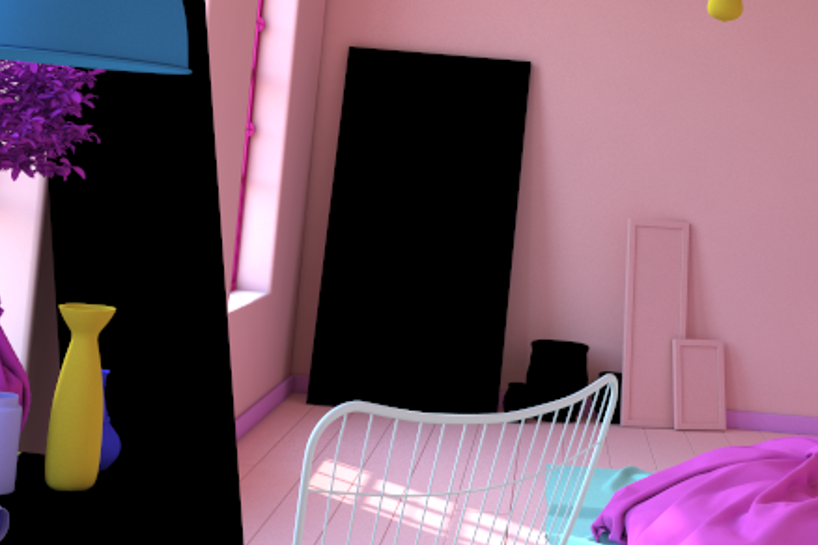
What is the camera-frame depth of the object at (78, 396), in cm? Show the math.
Opposite edges: (87, 304), (69, 491)
Real span parallel to the image plane ≈ 40.2 cm
Span in pixels = √((87 − 69)² + (491 − 304)²) = 188 px
Focal length ≈ 1660 px
Depth = focal length × real span / span in pixels = 1660 × 40.2 / 188 = 355.0 cm
